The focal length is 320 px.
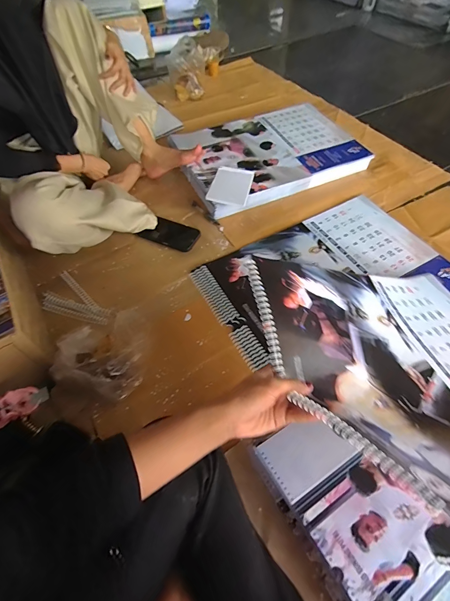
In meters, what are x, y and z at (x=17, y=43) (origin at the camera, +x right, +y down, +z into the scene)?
(-0.448, -0.556, 0.683)

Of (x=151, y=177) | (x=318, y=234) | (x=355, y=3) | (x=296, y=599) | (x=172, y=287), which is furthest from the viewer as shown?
(x=355, y=3)

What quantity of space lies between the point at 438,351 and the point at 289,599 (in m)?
0.453

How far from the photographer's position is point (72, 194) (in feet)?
2.088

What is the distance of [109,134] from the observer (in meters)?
1.060

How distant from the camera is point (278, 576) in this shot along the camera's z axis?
42.3 centimetres

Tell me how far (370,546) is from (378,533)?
21mm

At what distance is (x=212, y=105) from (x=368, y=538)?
4.821 feet

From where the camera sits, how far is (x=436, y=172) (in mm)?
984

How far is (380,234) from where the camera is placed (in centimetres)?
83.1

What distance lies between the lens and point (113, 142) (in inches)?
42.80

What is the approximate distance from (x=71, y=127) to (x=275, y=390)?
0.898 m

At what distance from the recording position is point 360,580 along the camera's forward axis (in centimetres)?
43.0

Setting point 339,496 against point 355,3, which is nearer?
point 339,496

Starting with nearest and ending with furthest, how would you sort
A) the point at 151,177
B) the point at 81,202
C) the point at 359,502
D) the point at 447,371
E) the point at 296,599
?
1. the point at 296,599
2. the point at 359,502
3. the point at 447,371
4. the point at 81,202
5. the point at 151,177

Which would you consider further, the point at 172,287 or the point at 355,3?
the point at 355,3

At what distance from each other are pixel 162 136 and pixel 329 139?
1.887 ft

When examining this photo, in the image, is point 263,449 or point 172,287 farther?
point 172,287

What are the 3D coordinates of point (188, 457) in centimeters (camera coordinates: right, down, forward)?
(-4.2, 18.1, 36.5)

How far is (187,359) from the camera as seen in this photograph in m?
0.655

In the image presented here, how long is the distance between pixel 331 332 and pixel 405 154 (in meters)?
0.908

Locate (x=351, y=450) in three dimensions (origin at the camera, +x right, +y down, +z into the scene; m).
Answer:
(0.208, 0.247, 0.521)

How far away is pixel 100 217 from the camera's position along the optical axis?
2.273ft
